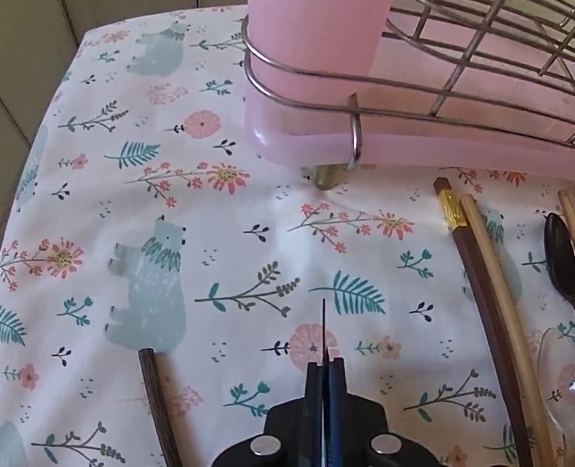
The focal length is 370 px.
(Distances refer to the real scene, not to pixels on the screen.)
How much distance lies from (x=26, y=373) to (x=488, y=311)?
8.53 inches

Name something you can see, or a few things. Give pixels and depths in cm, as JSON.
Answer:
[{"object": "thin black utensil", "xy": [323, 324], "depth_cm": 15.5}]

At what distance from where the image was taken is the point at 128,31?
0.24m

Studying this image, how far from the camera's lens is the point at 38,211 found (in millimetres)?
170

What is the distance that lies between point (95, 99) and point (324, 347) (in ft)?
0.66

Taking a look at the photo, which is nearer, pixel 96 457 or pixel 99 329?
pixel 96 457

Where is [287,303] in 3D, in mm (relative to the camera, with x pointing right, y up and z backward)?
(0, -30, -159)

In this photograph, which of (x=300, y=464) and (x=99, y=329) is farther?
(x=99, y=329)

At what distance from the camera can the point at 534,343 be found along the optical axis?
0.15 m

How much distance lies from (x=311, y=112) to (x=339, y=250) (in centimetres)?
6.4

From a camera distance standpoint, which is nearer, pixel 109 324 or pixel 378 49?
pixel 109 324

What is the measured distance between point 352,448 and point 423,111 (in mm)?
151

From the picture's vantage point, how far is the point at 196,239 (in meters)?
0.17

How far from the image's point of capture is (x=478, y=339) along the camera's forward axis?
153 millimetres

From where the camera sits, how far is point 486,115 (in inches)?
6.59

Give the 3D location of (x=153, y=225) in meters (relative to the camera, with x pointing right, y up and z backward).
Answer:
(-0.065, 0.005, -0.174)

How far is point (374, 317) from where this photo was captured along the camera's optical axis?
0.16 metres

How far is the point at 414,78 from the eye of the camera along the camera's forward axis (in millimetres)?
178
